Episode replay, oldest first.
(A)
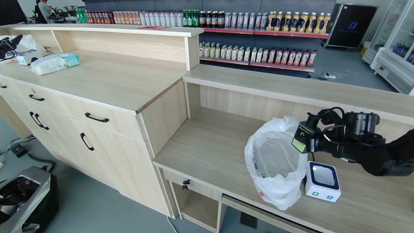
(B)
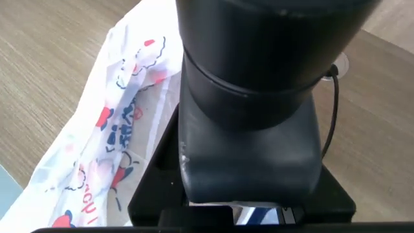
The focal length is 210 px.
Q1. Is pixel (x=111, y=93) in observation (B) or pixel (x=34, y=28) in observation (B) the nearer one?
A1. pixel (x=111, y=93) in observation (B)

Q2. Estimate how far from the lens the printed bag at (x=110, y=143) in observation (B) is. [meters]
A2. 0.276

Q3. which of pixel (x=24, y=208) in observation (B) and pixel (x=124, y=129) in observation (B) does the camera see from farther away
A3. pixel (x=124, y=129) in observation (B)

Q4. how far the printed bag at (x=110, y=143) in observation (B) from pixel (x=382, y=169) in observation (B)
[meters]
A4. 0.343

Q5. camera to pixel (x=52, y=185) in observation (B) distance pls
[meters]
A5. 0.221

